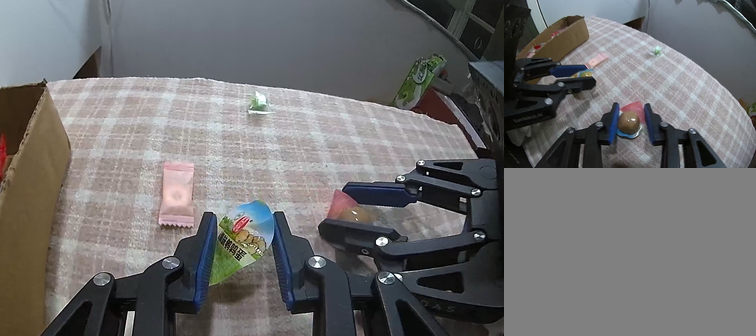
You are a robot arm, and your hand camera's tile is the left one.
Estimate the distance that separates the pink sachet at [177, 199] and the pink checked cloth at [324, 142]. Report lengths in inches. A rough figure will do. Around 6 in.
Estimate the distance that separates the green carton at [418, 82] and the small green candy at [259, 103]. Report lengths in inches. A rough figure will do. Around 33 in.
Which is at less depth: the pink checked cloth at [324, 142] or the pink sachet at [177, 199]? The pink sachet.
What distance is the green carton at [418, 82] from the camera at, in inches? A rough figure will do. Around 27 in.
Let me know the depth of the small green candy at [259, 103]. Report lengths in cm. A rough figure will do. Around 22 cm.
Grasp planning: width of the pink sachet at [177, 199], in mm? Around 20 mm.
